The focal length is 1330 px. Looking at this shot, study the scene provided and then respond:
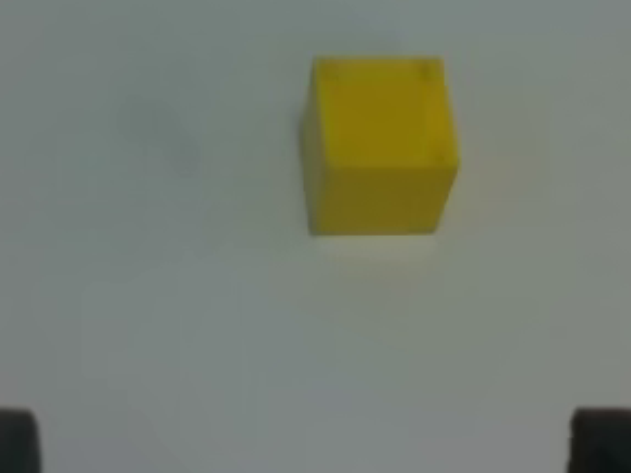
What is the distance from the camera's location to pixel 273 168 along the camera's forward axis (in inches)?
16.31

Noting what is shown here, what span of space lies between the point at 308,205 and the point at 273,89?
48 mm

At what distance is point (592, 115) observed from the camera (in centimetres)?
43.4

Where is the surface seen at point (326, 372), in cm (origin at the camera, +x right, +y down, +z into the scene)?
(0.3, 3.8, 38.0)

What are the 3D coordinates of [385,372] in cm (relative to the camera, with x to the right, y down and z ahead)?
(2.0, 3.8, 38.2)

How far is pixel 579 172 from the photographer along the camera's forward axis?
1.384 feet

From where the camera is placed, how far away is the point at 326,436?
0.37 meters

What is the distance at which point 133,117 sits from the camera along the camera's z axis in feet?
1.38

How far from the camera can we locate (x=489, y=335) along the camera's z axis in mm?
391

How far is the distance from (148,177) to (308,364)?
0.257ft

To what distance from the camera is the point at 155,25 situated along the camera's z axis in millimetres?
442

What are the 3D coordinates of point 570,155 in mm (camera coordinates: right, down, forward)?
(80, -26, 425)

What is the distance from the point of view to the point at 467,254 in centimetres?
40.4

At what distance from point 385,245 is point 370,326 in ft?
0.09

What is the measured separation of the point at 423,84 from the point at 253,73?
2.74 inches

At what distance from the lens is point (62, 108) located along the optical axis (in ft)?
1.38

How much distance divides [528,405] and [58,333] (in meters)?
0.13

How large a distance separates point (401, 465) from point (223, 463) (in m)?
0.05
